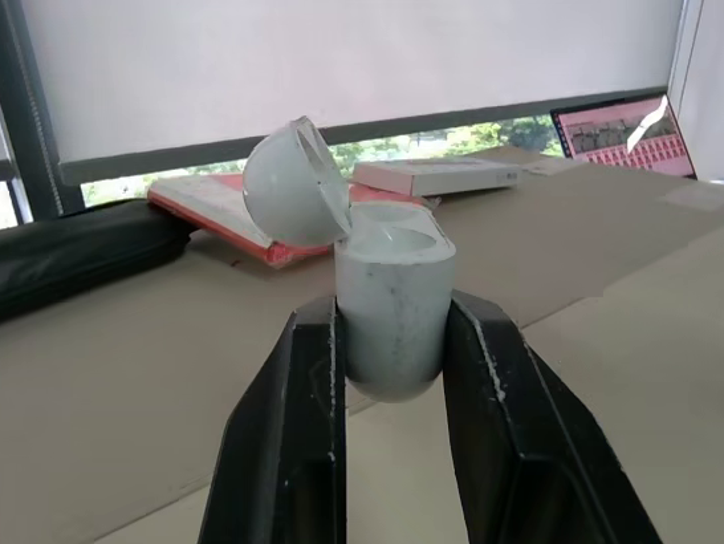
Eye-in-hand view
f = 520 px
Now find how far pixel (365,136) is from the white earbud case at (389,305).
77.5 centimeters.
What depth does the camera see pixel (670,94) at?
125.6 centimeters.
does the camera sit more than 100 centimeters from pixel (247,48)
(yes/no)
No.
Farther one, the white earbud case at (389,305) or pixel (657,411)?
Pixel (657,411).
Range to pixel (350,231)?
8.4 centimeters.
